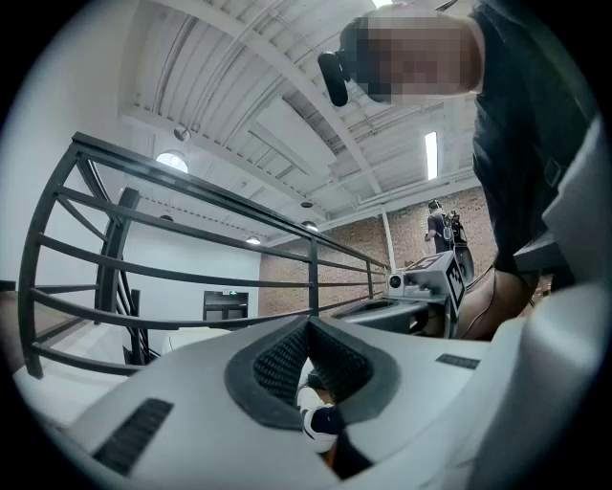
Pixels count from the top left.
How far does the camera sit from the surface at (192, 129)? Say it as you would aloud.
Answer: Two hundred seven centimetres.
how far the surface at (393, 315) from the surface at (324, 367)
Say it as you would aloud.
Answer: Eight centimetres.
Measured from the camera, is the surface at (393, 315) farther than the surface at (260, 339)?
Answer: Yes.
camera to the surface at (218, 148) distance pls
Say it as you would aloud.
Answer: Two hundred fifty-six centimetres.
